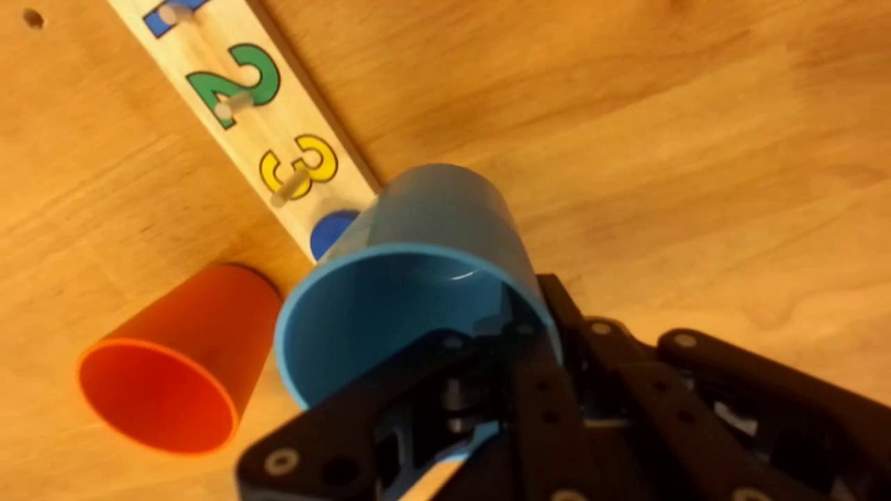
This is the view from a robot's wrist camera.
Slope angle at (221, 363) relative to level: 82°
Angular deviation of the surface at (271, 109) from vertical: 88°
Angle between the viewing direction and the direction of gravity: 32°
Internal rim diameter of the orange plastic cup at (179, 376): 7.4 cm
